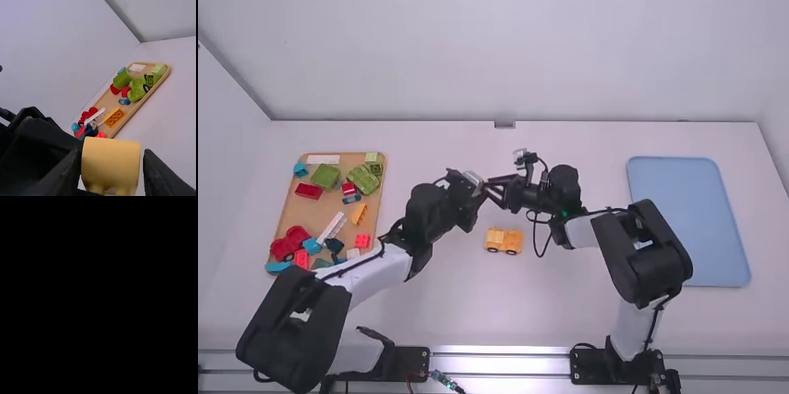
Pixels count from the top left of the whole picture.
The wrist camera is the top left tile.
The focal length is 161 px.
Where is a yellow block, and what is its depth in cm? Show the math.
Pixel: (110, 161)
Endpoints: (81, 165), (139, 169)
Apparent size = √((139 - 81)² + (169 - 165)²) = 58 px
Real size ≈ 3.1 cm
Distance = focal length × real size / apparent size = 161 × 3.1 / 58 = 8.6 cm
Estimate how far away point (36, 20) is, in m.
0.642
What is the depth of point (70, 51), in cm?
70.9
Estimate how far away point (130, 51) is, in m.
0.800
